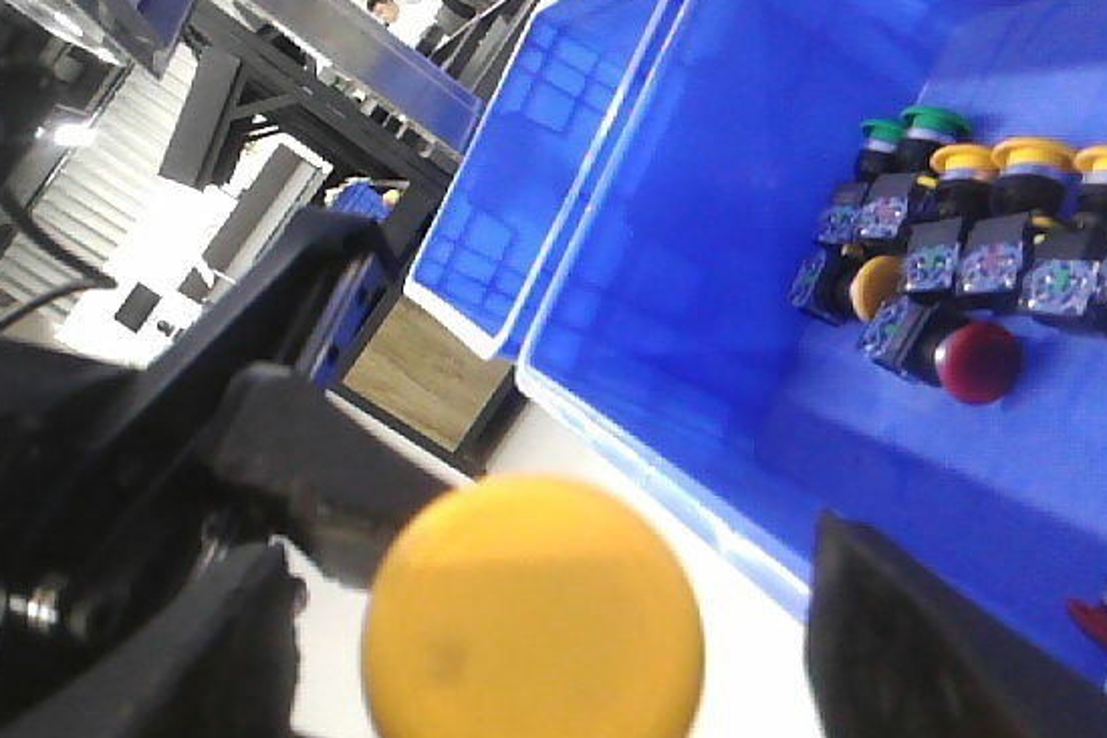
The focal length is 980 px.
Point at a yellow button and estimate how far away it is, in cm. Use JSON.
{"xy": [533, 638], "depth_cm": 10.4}
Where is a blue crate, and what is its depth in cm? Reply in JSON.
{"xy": [493, 247], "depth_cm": 101.1}
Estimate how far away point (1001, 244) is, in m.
0.46
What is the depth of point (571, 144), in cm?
101.1
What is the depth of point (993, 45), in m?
0.56
